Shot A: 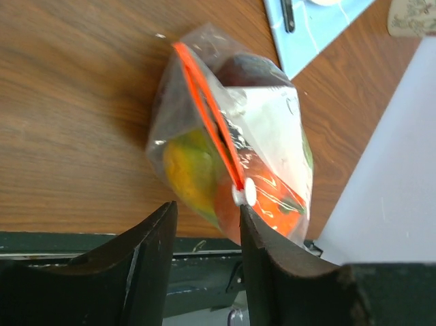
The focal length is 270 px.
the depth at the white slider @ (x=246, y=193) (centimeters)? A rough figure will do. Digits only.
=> 17
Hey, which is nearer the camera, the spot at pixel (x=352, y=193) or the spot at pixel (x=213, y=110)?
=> spot at pixel (x=213, y=110)
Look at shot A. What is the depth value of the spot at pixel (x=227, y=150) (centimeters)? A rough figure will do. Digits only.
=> 16
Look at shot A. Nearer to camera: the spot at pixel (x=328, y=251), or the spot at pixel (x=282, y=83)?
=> spot at pixel (x=282, y=83)
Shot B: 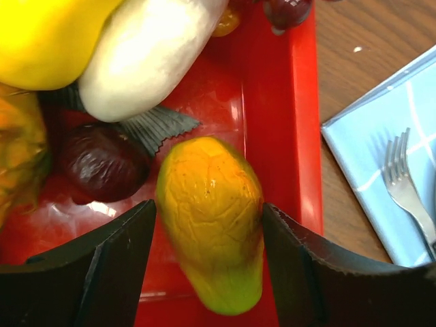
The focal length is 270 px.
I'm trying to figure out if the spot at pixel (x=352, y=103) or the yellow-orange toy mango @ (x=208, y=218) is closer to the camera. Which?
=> yellow-orange toy mango @ (x=208, y=218)
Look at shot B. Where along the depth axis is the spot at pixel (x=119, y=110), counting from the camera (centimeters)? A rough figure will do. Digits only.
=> 14
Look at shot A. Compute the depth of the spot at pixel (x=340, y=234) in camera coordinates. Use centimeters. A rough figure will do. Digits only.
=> 77
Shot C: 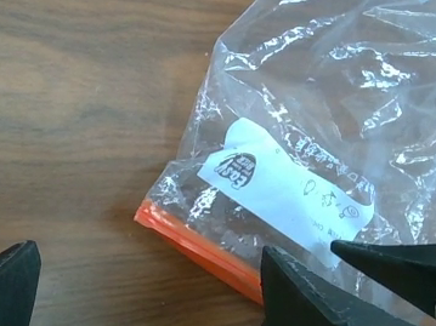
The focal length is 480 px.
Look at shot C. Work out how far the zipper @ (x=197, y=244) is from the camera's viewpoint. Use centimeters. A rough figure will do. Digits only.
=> 25
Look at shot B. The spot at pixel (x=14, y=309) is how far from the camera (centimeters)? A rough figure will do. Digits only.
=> 5
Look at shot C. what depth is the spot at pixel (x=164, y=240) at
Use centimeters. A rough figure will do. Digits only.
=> 27
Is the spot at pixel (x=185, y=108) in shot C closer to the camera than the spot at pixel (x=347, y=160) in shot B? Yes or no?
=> no
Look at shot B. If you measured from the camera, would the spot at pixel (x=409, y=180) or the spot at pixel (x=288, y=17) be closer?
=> spot at pixel (x=288, y=17)
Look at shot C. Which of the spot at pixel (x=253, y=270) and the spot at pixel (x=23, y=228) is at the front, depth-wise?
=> spot at pixel (x=23, y=228)
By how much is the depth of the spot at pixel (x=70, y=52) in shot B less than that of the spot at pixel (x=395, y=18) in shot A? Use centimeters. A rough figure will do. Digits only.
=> 41
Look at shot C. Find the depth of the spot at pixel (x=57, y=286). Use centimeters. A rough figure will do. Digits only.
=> 23
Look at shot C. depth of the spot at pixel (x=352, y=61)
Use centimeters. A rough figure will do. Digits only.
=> 34
